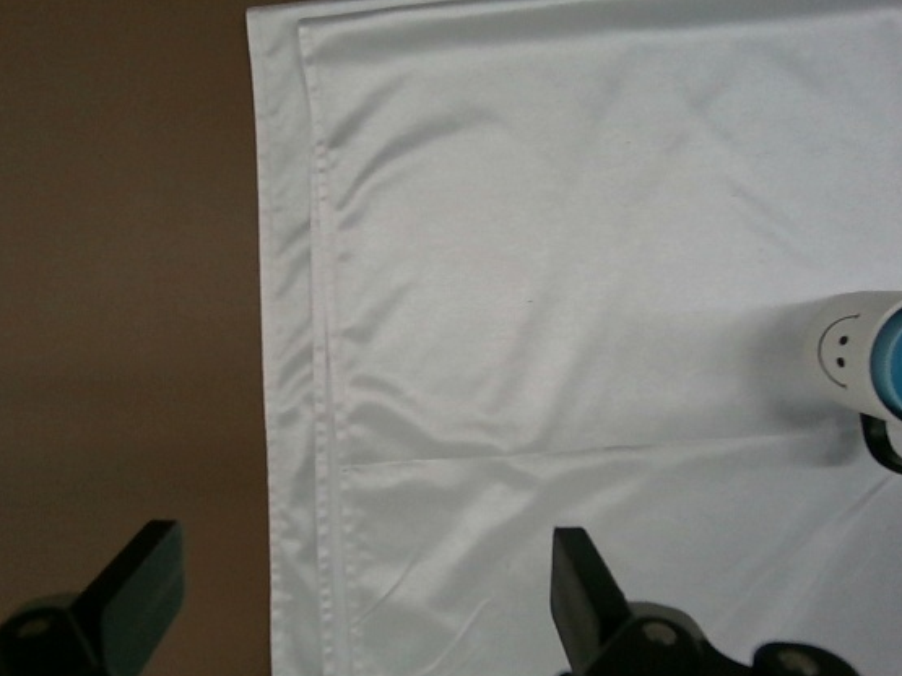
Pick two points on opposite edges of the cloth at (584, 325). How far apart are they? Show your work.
True size ~ 42.6 cm
Opposite edges: (262, 325), (810, 325)
Size in pixels = 810 - 262 = 548 px
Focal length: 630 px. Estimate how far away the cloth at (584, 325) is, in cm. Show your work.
Depth = focal length * true size / size in pixels = 630 * 42.6 / 548 = 49.0 cm
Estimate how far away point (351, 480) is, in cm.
51.5
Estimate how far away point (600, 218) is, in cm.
48.3
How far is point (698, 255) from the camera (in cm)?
47.7
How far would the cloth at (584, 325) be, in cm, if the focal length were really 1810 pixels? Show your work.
Depth = focal length * true size / size in pixels = 1810 * 42.6 / 548 = 140.7 cm
